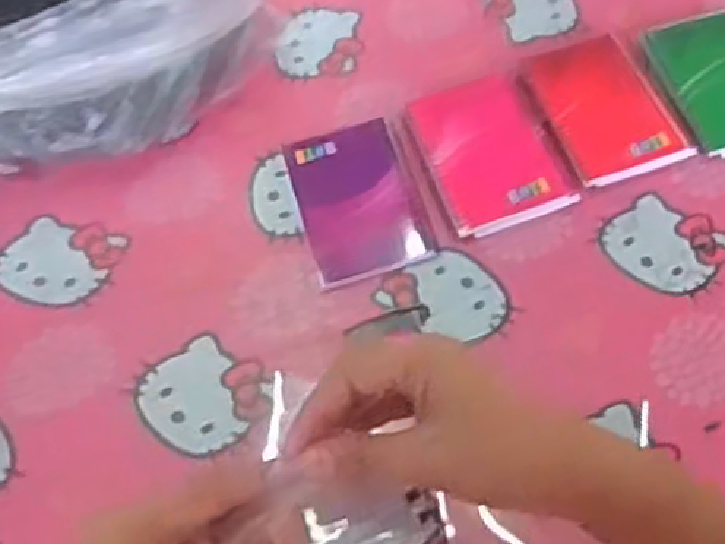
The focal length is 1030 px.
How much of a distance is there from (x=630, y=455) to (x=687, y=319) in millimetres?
258

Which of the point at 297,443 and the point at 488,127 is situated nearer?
the point at 297,443

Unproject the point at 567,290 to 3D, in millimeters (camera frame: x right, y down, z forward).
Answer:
(140, 11, 687)

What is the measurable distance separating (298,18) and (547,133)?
25.3 cm

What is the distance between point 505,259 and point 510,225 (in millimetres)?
28

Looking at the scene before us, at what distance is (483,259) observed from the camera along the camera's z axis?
0.713 metres

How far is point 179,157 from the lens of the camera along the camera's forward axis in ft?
2.646

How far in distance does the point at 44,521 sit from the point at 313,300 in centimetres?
20.8

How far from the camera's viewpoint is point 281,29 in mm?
868

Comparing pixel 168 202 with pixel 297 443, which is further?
pixel 168 202

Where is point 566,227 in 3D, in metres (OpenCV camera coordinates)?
(0.146, -0.033, 0.717)

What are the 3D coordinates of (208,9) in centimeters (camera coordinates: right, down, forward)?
(-11.2, -19.7, 76.4)

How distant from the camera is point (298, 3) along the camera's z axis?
88.7 centimetres

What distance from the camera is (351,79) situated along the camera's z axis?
828 millimetres

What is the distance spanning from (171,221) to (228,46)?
0.159 meters

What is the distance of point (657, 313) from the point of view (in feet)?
2.195

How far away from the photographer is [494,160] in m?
0.752

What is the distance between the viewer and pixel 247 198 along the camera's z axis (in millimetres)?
769

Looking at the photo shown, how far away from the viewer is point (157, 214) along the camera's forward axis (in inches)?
30.59

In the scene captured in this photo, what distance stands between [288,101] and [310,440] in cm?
41.0
